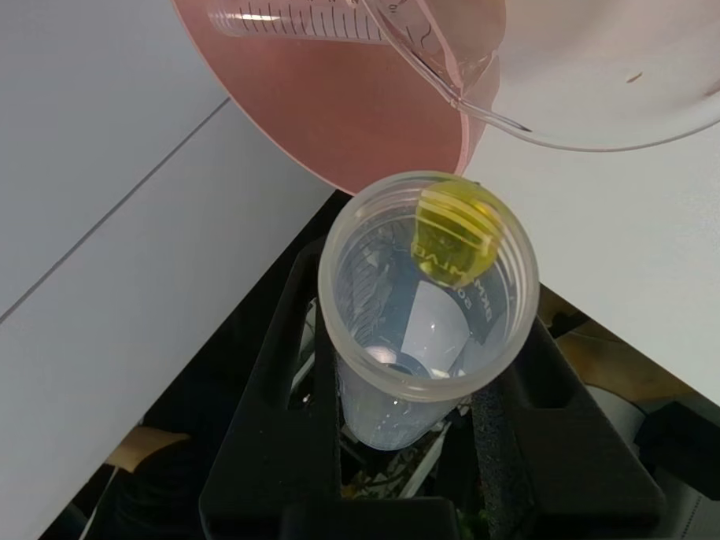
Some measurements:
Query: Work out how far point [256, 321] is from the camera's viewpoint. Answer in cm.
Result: 80 centimeters.
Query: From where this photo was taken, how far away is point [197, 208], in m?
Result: 0.48 meters.
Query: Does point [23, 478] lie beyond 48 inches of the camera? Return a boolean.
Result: False
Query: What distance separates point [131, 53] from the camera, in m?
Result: 0.30 meters.
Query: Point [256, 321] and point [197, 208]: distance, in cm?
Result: 35 centimeters.
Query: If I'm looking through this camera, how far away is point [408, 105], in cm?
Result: 25 centimeters.
